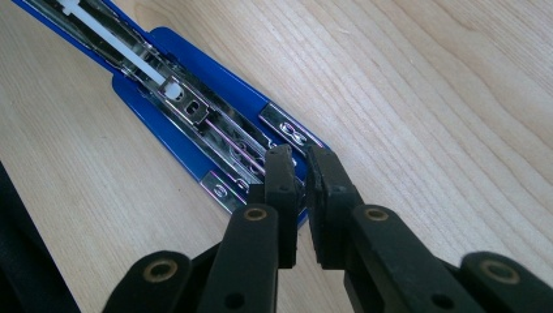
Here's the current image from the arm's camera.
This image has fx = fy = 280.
| stapler pixel | (196, 108) |
| pixel (502, 44) / pixel (481, 97) distance | 30 mm. |
| pixel (28, 181) distance from lens | 170 mm. |
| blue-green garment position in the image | Blue-green garment not visible. |
| depth at the counter near (423, 98) | 144 mm. |
